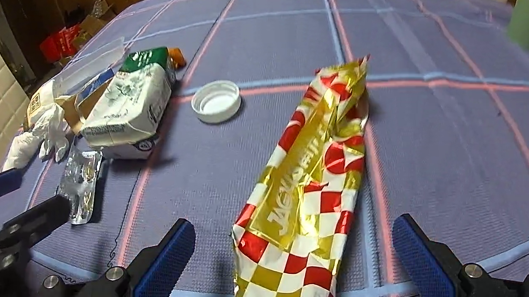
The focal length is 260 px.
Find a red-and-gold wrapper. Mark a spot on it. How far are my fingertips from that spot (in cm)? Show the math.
Where the fingertips would meet: pixel (295, 218), depth ≈ 12.9 cm
Red-and-gold wrapper: pixel (290, 231), depth ≈ 12.7 cm
Ahead = object depth - fingertip depth = 12.7 - 12.9 = -0.2 cm
Right of the fingertips ≈ -0.3 cm
Down from the fingertips ≈ 0.6 cm
Total distance = √(ahead² + right² + down²) = √((-0.2)² + (-0.3)² + 0.6²) = 0.7 cm
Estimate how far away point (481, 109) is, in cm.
18.8
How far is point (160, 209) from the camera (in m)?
0.149
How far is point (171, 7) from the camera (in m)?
0.401
